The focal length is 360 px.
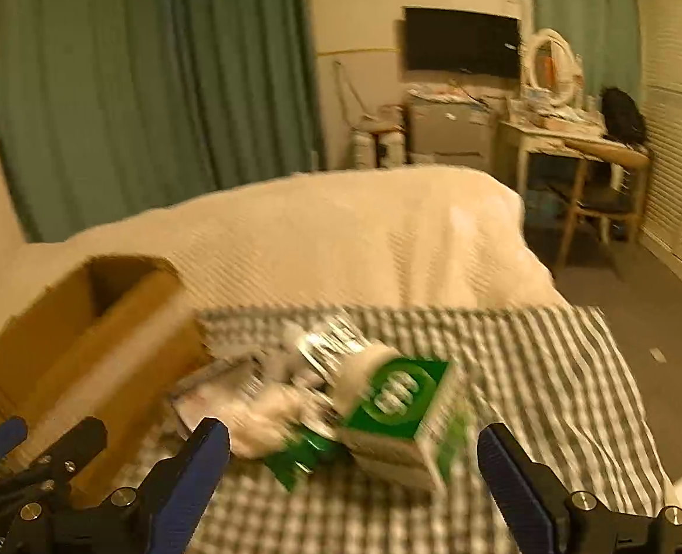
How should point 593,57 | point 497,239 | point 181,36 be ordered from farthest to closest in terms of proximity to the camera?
point 181,36 > point 593,57 > point 497,239

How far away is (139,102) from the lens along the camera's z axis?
5.261 feet

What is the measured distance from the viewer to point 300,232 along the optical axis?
593mm

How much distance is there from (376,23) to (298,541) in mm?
2404

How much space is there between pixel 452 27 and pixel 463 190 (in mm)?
1786

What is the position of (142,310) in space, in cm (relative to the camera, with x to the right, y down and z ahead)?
(-19.8, 2.7, 32.0)

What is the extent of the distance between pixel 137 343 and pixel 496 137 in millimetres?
2270

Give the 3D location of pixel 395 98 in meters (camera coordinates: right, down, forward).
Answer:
(0.323, -1.128, 2.049)

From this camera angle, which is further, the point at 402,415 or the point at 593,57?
the point at 593,57

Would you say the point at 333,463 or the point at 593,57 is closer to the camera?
the point at 333,463

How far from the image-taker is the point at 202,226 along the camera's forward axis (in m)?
0.65

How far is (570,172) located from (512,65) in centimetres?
77.3

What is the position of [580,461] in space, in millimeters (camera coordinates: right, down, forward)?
(210, 154, 233)

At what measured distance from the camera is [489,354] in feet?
1.27

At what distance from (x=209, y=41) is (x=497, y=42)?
1820 mm

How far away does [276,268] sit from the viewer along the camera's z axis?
545 mm

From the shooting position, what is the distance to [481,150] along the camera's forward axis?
1.87 m

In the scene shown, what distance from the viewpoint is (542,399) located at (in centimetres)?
31.3

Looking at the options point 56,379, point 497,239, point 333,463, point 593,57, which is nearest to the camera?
point 56,379

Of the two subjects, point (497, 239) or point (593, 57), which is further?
point (593, 57)

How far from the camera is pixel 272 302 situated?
0.51 meters

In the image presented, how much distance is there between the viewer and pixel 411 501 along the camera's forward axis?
0.26 metres

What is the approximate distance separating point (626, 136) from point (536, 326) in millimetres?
2229
